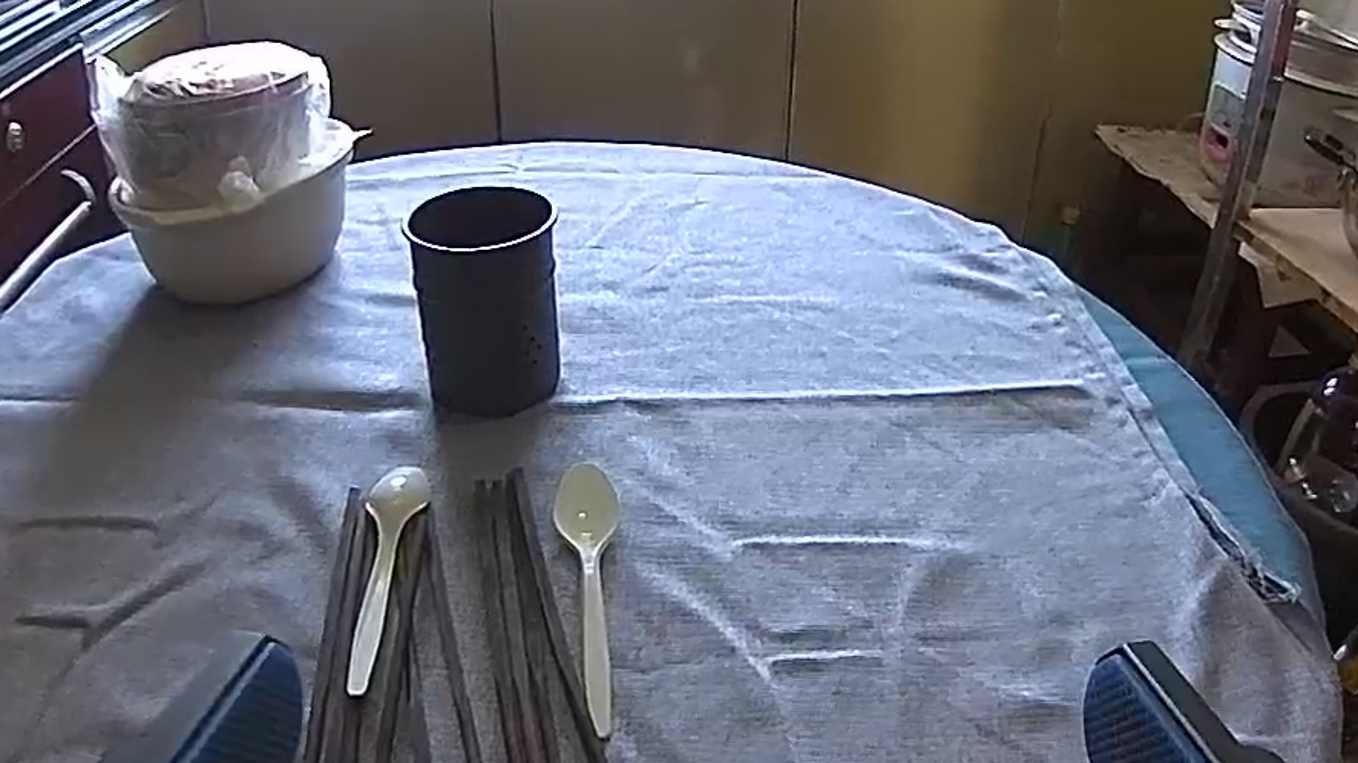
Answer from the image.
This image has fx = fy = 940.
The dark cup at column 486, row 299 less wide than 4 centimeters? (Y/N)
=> N
